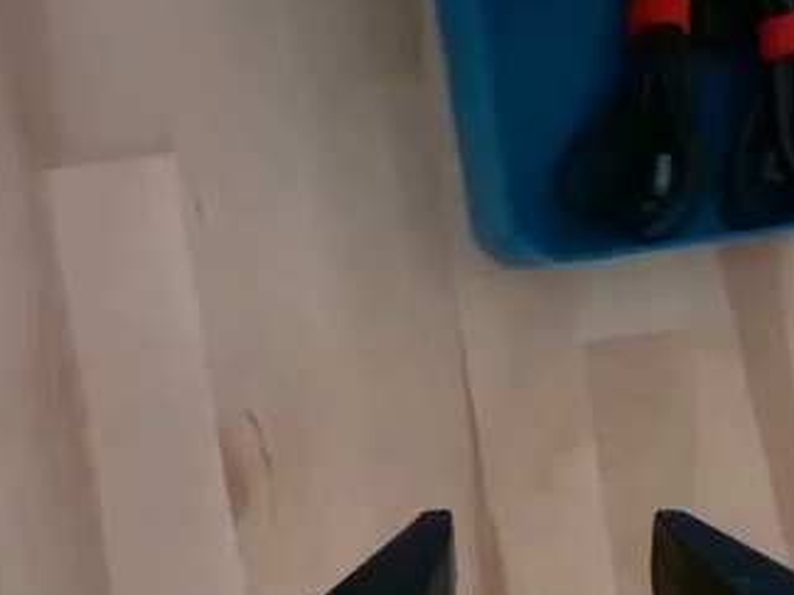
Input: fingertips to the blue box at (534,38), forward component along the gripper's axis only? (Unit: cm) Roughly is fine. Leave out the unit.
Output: 24
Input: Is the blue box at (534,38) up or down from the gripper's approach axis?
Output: up
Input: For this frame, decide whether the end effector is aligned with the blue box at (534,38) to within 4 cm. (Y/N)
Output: N
